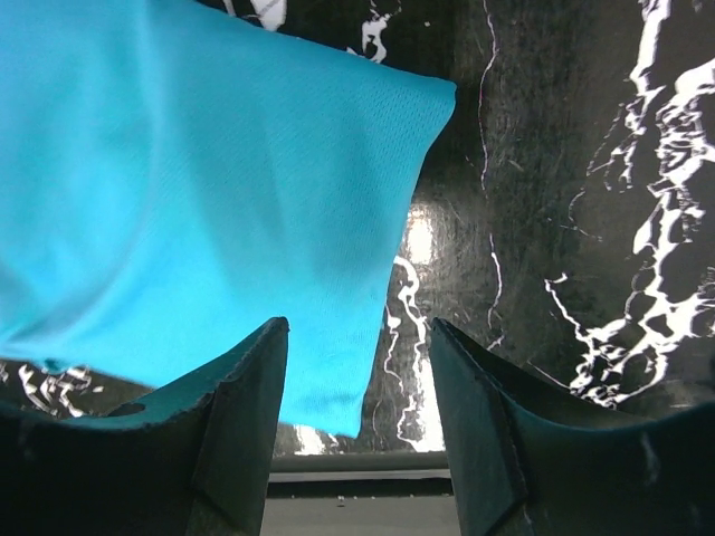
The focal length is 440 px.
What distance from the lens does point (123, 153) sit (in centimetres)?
15.8

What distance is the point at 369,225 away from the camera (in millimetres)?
168

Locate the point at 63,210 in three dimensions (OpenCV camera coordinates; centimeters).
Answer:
(-12.1, -2.5, 17.6)

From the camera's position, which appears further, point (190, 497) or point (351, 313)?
point (351, 313)

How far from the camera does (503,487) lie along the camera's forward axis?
74 millimetres

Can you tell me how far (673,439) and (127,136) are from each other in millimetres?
173

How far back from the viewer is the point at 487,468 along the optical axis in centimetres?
8.4

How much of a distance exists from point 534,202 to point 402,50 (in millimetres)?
88

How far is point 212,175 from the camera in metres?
0.160

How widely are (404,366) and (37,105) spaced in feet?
0.664

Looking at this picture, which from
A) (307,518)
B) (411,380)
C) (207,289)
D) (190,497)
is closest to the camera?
(190,497)

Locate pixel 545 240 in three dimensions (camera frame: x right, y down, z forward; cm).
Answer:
(8.7, -1.5, 20.6)

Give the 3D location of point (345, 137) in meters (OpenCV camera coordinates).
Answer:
(-0.006, -0.047, 0.151)

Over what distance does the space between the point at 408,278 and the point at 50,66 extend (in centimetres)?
16.6

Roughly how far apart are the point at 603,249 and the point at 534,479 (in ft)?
0.579

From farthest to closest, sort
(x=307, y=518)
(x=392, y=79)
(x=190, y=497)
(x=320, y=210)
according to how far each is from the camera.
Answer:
(x=307, y=518) → (x=320, y=210) → (x=392, y=79) → (x=190, y=497)

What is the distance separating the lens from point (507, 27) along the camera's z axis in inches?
6.53

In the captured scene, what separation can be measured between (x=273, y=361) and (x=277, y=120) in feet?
0.266

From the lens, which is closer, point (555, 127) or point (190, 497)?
point (190, 497)

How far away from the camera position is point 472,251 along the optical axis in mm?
211

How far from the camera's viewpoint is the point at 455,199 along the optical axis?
199 millimetres

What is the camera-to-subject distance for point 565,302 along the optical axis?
22.2 cm

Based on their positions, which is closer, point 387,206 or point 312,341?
point 387,206
